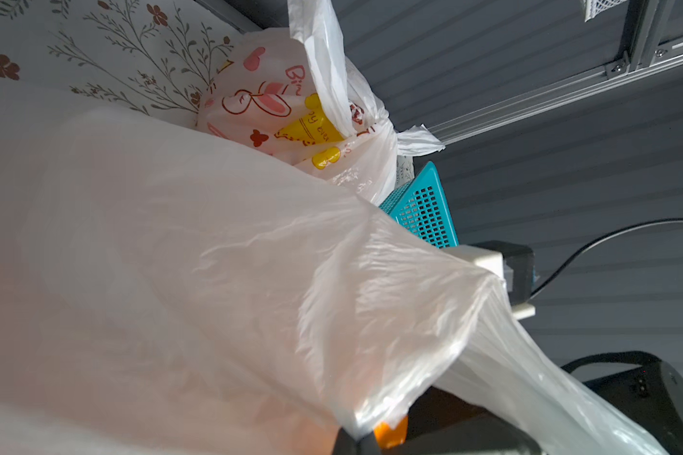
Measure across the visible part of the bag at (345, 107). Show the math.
True size ≈ 23.5 cm
Edges: (242, 38), (415, 155)
Size in the image = √((415 - 242)² + (155 - 38)²) = 209 px
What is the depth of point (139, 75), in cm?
29.9
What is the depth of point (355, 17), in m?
0.46
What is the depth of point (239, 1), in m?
0.41
